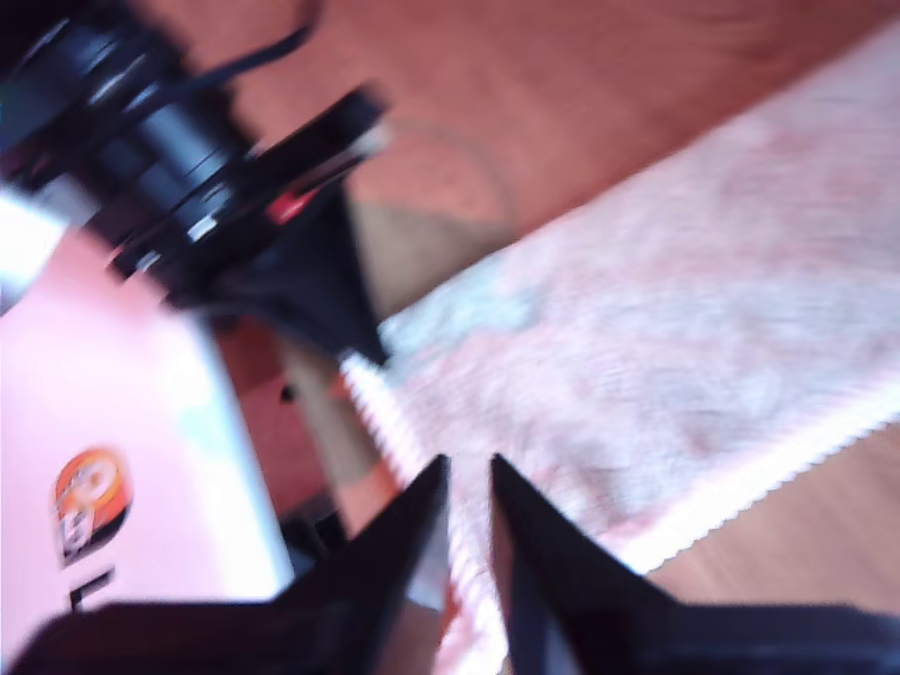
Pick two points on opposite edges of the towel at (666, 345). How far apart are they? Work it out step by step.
Real size ≈ 13.6 cm
Edges: (579, 206), (761, 497)
Apparent size = √((761 - 579)² + (497 - 206)²) = 343 px
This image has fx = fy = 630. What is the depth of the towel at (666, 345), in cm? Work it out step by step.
Distance = focal length · real size / apparent size = 630 · 13.6 / 343 = 25.0 cm
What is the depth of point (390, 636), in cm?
7.6
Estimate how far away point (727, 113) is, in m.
0.30
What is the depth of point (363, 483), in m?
0.26
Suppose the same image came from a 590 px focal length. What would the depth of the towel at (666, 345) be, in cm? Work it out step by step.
Distance = focal length · real size / apparent size = 590 · 13.6 / 343 = 23.4 cm
